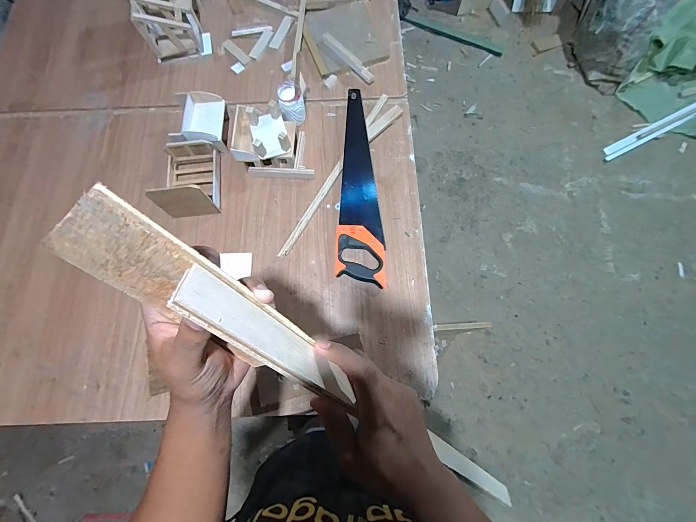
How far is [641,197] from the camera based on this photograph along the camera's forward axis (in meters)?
1.562

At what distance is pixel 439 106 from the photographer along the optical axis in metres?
1.767

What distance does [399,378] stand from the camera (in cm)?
66.2

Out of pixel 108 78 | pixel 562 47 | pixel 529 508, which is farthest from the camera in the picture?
pixel 562 47

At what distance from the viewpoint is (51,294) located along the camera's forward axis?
2.369ft

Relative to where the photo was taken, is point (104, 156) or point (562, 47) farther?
point (562, 47)

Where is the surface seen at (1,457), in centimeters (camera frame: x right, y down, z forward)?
(-133.1, 75.3, 120.8)

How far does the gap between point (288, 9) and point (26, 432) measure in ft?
5.977

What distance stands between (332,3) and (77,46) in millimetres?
783

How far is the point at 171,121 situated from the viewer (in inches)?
34.53

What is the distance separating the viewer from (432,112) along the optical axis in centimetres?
175.2

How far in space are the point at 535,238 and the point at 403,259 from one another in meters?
1.117

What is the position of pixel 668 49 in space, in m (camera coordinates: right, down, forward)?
(1.759, -1.160, 1.727)

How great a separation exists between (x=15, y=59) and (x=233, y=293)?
4.268ft

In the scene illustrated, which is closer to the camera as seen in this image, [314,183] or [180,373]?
[180,373]

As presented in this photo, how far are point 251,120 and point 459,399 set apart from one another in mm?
1294

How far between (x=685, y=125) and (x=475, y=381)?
1.799 m

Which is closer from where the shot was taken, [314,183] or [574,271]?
[314,183]

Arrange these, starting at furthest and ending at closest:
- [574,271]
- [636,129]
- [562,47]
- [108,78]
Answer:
[562,47]
[636,129]
[574,271]
[108,78]

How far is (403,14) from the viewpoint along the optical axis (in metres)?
1.976

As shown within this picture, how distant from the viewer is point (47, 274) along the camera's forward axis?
732 millimetres

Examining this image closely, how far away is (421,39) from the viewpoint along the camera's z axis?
6.233 ft

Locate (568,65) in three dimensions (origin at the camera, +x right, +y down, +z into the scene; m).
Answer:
(1.275, -1.128, 1.818)
